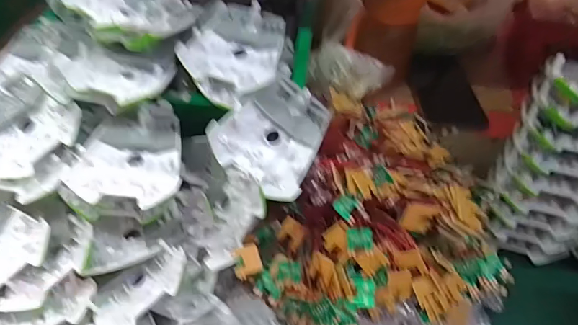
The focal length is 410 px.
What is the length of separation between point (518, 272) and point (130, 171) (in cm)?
46.2

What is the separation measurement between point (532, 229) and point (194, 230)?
38.3 centimetres

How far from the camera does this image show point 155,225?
40.1 cm

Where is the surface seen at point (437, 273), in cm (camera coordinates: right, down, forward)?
(14.0, 10.7, 40.6)

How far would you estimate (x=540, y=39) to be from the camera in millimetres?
584

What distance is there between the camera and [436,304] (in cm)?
40.5

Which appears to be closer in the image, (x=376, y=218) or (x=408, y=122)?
(x=376, y=218)

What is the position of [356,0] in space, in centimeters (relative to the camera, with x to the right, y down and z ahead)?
(8.1, -20.2, 52.2)

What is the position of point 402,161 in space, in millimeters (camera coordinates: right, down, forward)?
(117, -1, 444)

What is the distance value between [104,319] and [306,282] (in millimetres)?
194

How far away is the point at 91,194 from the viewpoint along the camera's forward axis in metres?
0.34

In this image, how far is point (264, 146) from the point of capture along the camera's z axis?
413 mm

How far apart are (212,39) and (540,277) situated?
0.47 meters

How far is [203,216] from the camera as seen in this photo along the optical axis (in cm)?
40.4

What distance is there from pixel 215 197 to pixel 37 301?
0.19 meters

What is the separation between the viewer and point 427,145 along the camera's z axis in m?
0.48

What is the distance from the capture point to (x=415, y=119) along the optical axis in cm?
50.6

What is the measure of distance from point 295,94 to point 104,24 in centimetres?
19.7

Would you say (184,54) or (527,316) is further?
(527,316)

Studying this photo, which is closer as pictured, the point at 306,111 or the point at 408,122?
the point at 306,111

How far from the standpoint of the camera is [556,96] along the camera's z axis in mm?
426
